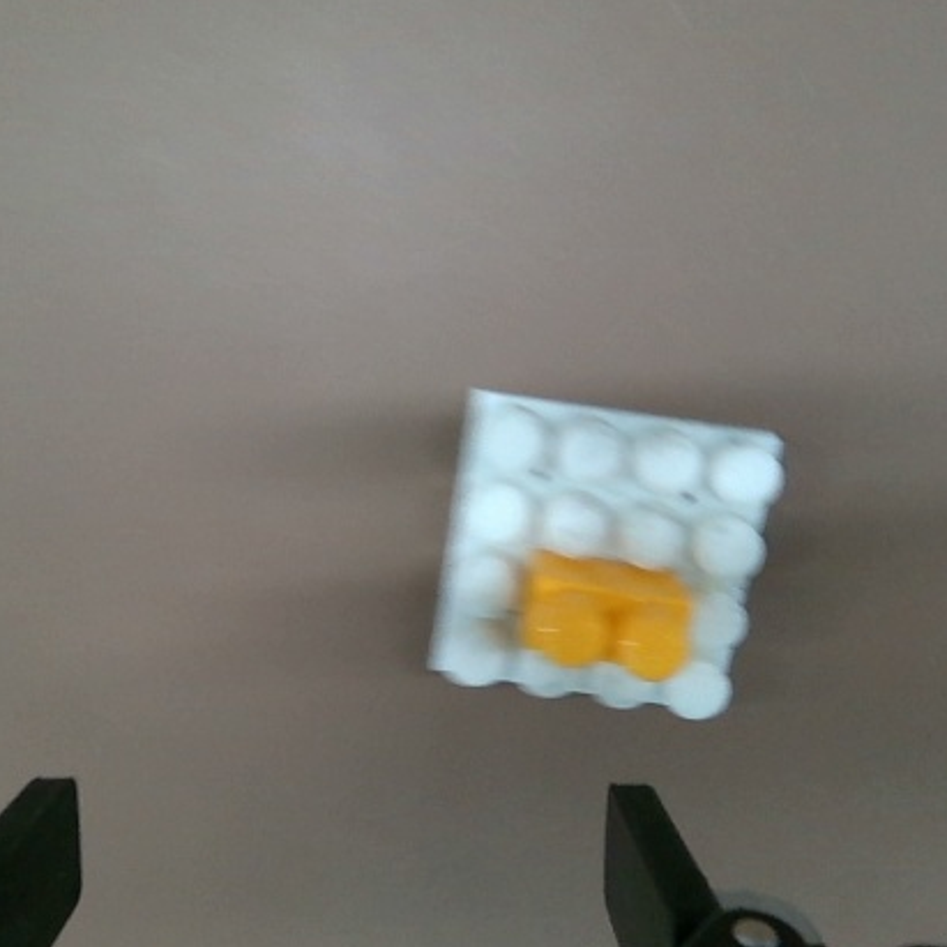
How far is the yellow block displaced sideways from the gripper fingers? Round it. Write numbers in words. right by eight centimetres
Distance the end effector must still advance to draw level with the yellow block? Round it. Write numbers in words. eighteen centimetres
